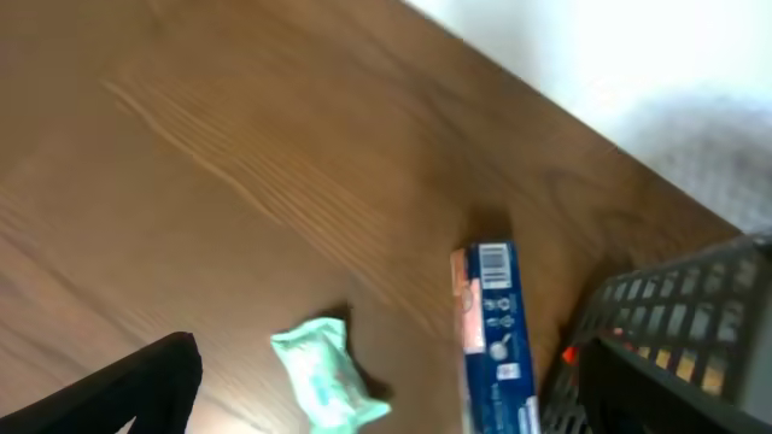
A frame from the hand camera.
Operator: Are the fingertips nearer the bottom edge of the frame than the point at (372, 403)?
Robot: no
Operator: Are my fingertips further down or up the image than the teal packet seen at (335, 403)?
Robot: up
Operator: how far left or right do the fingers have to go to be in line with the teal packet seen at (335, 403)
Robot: 52 mm left
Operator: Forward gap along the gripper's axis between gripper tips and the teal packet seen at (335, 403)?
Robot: 195 mm
